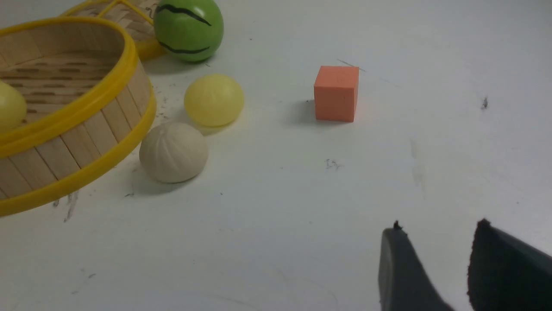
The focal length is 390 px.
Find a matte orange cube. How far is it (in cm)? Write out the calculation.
Position in the image: (336, 92)
Opposite edges: (333, 120), (337, 66)
Size in pixels = sqrt((337 - 333)^2 + (120 - 66)^2) = 54 px
True size: about 4.8 cm
Distance = focal length * true size / size in pixels = 390 * 4.8 / 54 = 34.7 cm
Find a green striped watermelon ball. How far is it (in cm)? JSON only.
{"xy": [188, 27], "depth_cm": 41.0}
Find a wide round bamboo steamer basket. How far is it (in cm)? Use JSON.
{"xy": [86, 108], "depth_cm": 29.7}
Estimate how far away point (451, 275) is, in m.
0.235
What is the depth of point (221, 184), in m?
0.308
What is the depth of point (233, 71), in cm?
43.0
